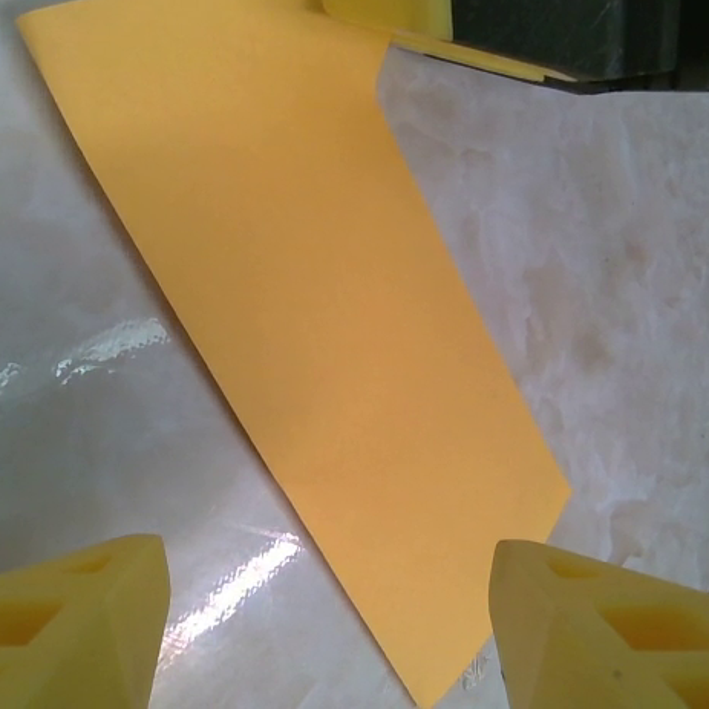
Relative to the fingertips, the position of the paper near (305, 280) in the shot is higher.
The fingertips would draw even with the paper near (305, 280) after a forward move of 3.0 inches.
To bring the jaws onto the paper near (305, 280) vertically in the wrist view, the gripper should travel 0.8 inches up.
